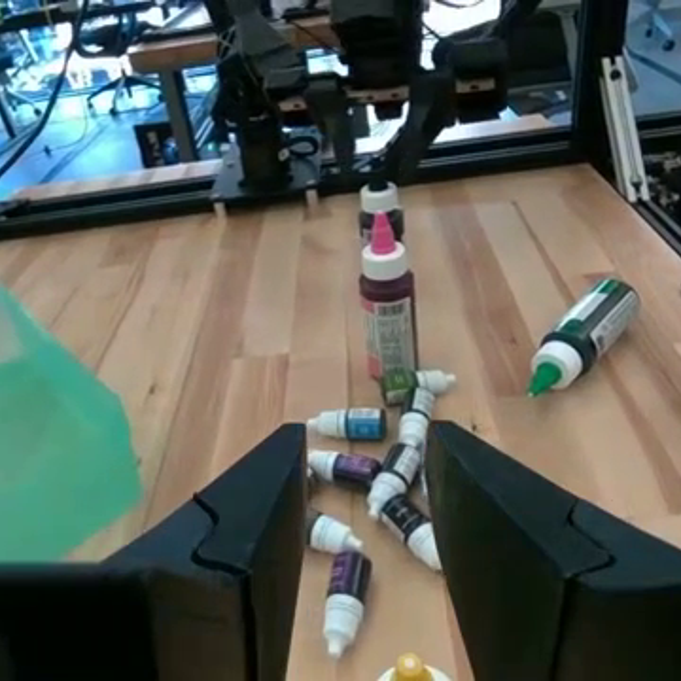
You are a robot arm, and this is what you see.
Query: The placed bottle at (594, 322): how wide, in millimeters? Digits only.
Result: 33
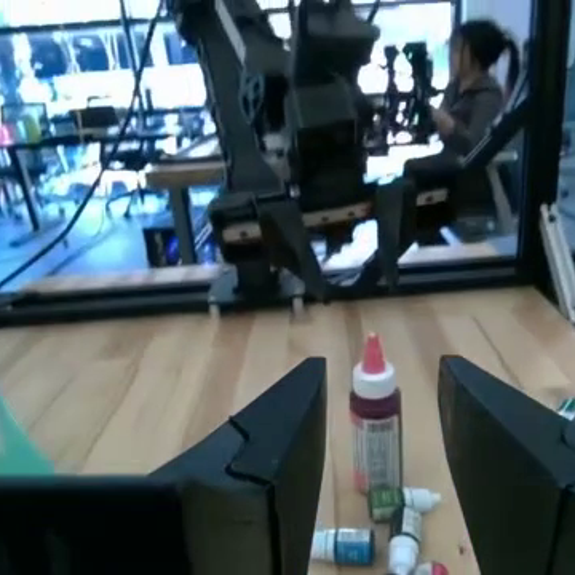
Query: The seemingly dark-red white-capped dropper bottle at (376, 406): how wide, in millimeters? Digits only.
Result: 31
